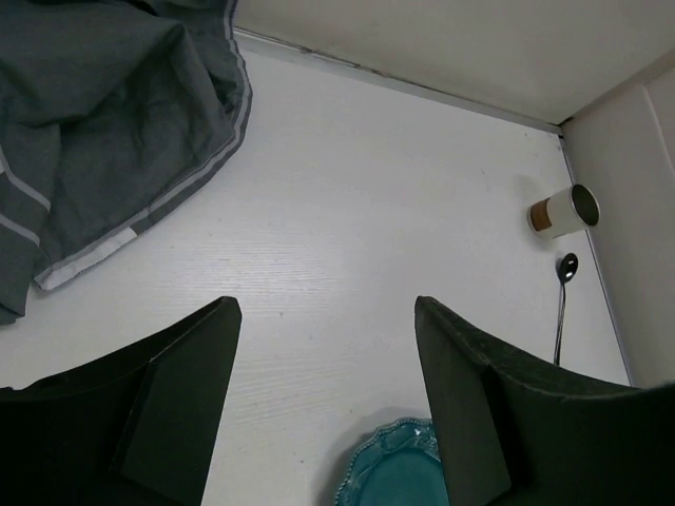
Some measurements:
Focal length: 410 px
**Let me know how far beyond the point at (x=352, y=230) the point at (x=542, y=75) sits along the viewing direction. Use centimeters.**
roughly 19.9cm

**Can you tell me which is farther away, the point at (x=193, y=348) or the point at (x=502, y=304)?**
the point at (x=502, y=304)

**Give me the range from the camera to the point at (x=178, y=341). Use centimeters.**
roughly 9.9cm

